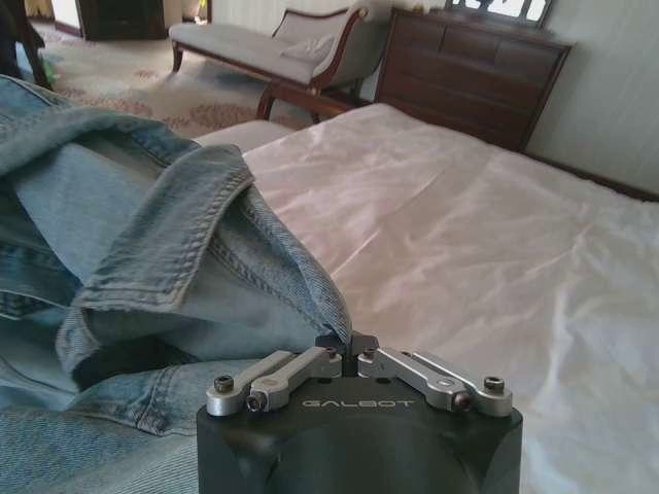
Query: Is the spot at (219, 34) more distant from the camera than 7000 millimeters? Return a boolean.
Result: false
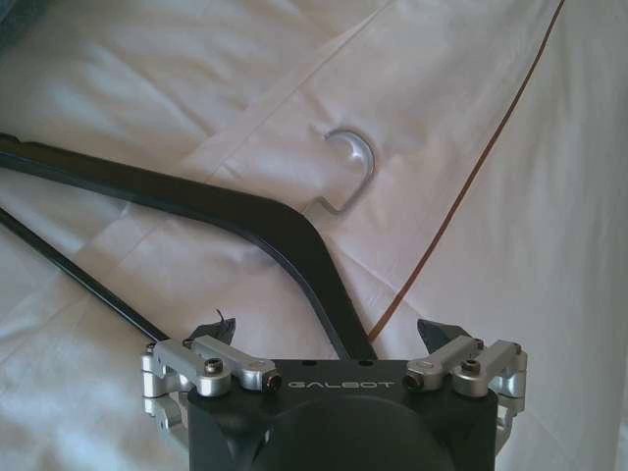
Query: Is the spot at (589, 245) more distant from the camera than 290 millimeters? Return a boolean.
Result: true
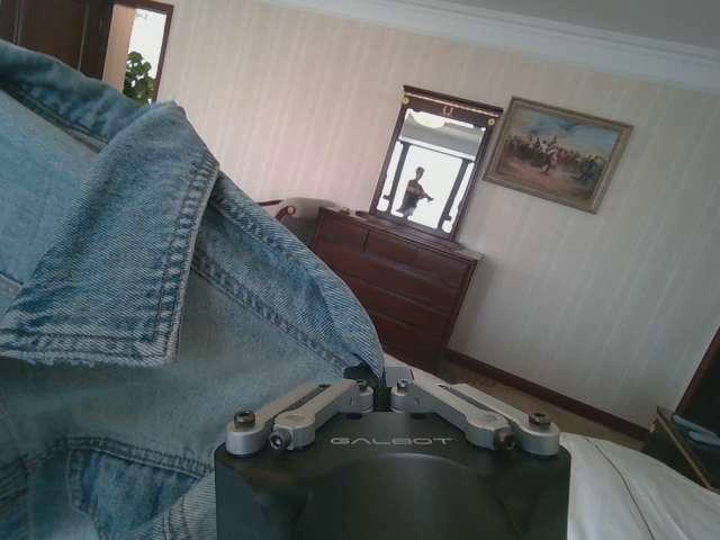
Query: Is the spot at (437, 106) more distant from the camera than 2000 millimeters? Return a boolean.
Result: true
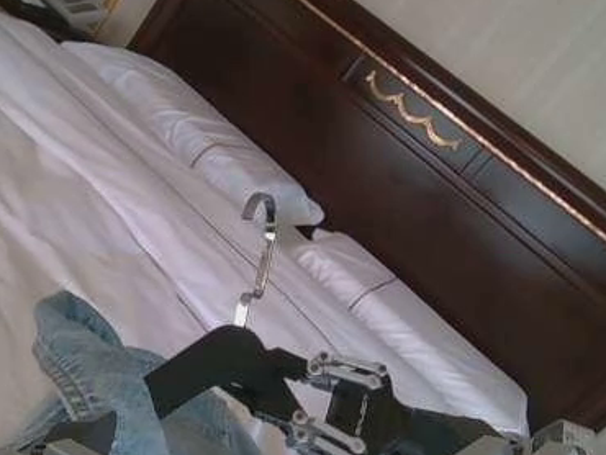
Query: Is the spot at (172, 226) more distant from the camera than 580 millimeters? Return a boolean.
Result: true
